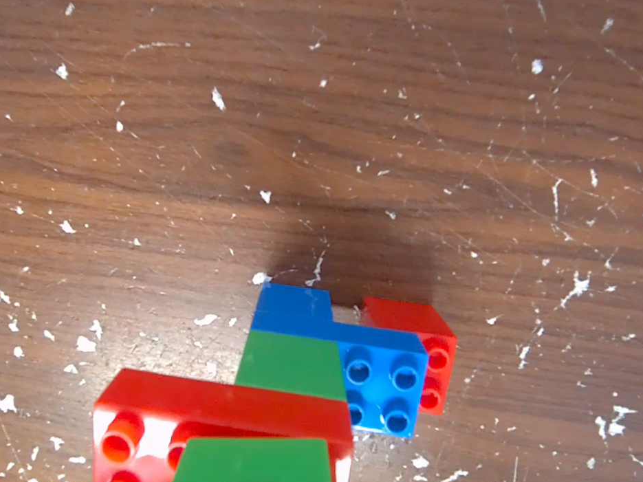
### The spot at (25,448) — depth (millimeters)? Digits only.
225

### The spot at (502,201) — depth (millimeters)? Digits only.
216

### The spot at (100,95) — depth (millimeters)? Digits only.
197

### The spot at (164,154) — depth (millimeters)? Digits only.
203

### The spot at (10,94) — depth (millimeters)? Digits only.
194

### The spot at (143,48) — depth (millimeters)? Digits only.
195

